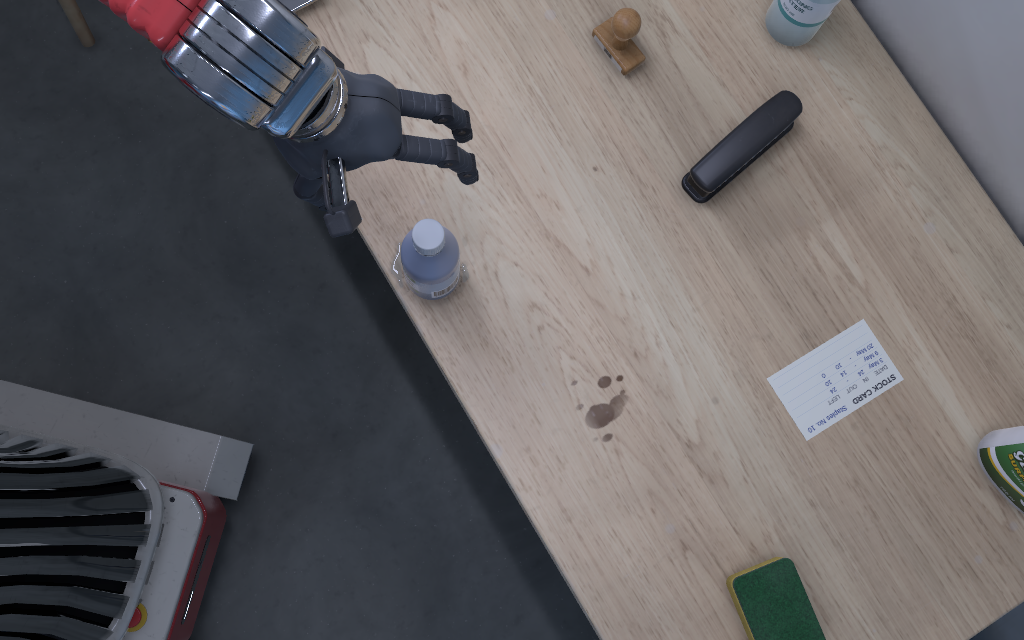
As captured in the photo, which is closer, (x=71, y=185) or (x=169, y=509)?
(x=169, y=509)

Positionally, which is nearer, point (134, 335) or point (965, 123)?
point (965, 123)

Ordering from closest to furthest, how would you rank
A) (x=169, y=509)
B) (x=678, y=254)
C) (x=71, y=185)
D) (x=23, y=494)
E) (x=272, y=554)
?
1. (x=678, y=254)
2. (x=23, y=494)
3. (x=169, y=509)
4. (x=272, y=554)
5. (x=71, y=185)

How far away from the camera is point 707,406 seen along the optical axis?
3.362 ft

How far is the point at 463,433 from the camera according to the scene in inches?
74.07

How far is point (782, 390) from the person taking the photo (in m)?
1.032

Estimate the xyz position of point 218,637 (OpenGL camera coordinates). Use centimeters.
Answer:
(-53.4, -57.7, -178.5)

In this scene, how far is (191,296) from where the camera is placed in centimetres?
190.5

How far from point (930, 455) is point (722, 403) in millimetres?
225

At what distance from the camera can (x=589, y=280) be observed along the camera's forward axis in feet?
3.426

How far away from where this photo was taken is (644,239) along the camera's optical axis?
1.057 meters

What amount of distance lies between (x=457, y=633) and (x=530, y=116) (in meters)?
1.092

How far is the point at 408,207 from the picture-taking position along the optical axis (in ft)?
3.442

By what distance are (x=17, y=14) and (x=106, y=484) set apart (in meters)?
1.071

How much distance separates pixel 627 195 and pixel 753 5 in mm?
274

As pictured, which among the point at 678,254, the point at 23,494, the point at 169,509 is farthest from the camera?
the point at 169,509

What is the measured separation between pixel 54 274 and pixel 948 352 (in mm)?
1601

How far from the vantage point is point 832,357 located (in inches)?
41.02

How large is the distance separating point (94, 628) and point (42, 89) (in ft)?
3.574

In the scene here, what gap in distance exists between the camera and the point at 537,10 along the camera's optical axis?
1102 mm

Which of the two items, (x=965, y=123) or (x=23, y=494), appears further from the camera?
(x=23, y=494)

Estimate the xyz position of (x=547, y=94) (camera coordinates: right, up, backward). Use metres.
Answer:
(0.039, 0.249, -1.083)

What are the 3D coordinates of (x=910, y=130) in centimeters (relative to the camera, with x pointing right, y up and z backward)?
(44.6, 21.2, -109.9)
